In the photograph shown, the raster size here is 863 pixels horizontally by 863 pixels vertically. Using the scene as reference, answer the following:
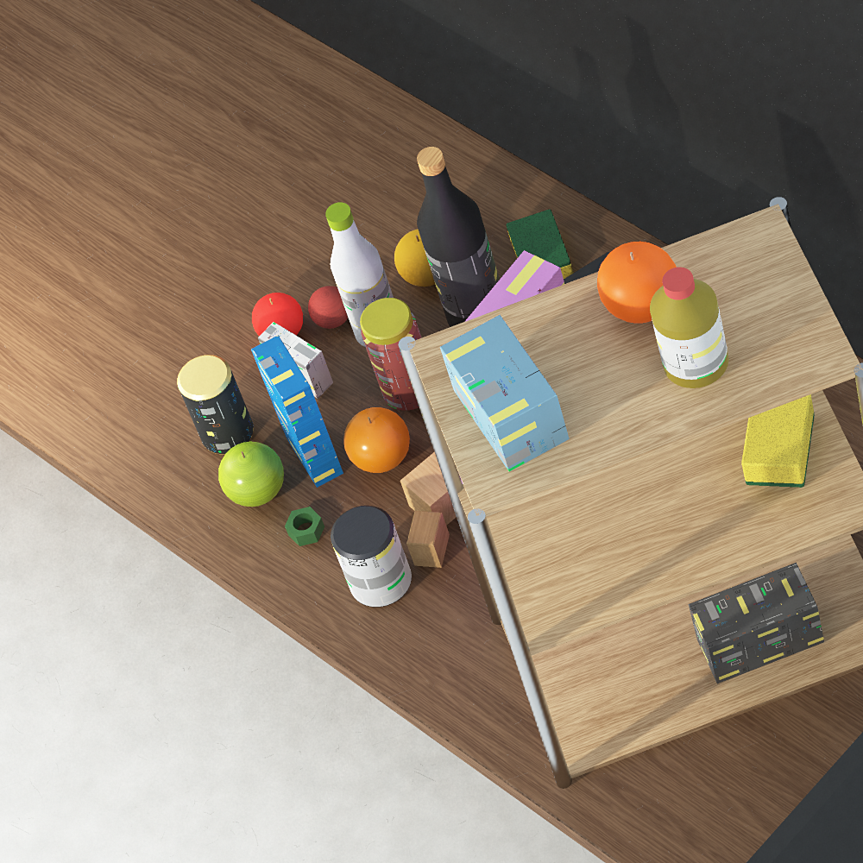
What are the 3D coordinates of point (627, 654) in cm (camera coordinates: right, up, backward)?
(22.1, -25.1, -380.2)

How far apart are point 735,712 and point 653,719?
9.1 centimetres

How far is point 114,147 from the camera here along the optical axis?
4.407m

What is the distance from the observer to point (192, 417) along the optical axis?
4.036 meters

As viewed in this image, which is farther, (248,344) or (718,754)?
(248,344)

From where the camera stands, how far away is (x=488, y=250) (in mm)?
4020

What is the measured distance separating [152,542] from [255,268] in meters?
0.717

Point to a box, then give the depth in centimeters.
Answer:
[297, 411], 390.9 centimeters

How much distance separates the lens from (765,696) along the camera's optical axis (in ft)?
12.257

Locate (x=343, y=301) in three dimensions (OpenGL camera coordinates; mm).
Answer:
(-107, 157, -4082)

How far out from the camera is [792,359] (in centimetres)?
333.9

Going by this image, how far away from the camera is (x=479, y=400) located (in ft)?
10.791

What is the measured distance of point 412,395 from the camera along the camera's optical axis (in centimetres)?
403.8

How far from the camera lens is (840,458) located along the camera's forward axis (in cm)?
358.0

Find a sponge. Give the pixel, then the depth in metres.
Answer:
(779, 445), 3.555 metres

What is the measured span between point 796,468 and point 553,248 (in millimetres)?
687

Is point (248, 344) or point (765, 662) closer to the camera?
point (765, 662)

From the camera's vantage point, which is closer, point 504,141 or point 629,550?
point 629,550

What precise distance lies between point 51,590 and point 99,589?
2.85 inches
